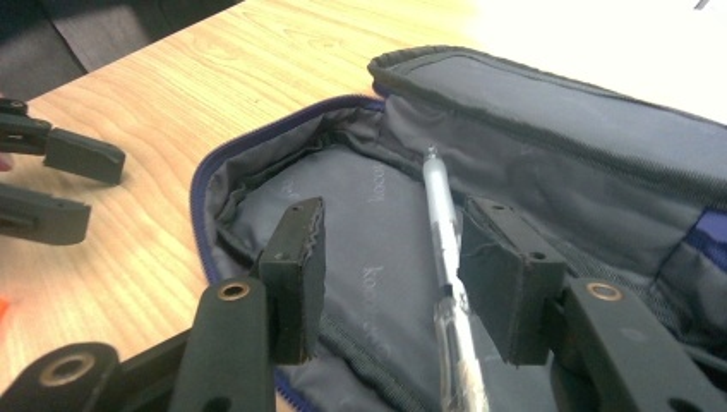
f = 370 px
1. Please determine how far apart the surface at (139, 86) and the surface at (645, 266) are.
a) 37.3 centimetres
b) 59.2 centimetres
a) 37.3 centimetres
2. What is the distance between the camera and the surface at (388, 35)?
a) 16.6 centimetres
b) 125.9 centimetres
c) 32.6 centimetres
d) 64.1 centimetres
c) 32.6 centimetres
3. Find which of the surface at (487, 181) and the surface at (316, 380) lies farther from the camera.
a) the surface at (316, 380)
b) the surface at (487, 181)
b) the surface at (487, 181)
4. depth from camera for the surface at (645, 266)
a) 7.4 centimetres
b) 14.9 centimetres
b) 14.9 centimetres
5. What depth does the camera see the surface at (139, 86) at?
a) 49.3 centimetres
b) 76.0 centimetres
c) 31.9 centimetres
c) 31.9 centimetres
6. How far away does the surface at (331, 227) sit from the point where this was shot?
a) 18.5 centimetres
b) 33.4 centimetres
a) 18.5 centimetres
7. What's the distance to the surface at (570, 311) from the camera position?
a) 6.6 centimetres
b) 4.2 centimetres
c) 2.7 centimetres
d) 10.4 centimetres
a) 6.6 centimetres
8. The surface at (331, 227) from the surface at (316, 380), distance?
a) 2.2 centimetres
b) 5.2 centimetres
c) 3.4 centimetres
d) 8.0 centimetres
d) 8.0 centimetres
